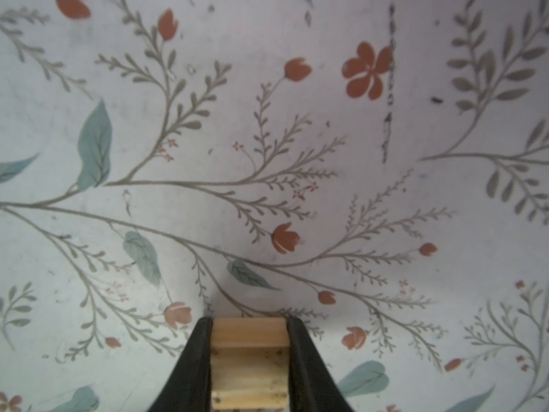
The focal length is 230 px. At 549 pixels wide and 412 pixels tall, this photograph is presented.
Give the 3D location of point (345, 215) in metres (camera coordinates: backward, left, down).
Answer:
(-0.092, -0.026, 0.003)

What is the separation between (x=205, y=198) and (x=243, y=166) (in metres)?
0.018

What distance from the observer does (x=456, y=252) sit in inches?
4.07

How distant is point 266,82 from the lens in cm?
7.5

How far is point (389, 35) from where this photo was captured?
77 mm

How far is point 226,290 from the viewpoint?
0.093 m

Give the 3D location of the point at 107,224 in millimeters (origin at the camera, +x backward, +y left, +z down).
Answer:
(-79, 62, 6)

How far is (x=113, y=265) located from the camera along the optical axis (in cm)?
8.3

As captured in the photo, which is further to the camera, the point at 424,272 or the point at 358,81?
the point at 424,272

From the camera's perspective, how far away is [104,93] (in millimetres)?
68

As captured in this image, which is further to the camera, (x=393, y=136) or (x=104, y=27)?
(x=393, y=136)

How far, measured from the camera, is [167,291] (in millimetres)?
89

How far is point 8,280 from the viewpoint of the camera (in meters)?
0.078

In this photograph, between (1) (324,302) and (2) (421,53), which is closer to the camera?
(2) (421,53)

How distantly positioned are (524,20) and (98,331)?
0.187 meters

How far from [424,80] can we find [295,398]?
0.111 m

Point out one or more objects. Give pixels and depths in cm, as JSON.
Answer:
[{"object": "tan grooved wood block", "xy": [248, 359], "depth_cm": 8.3}]

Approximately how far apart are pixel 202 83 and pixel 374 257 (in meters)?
0.089
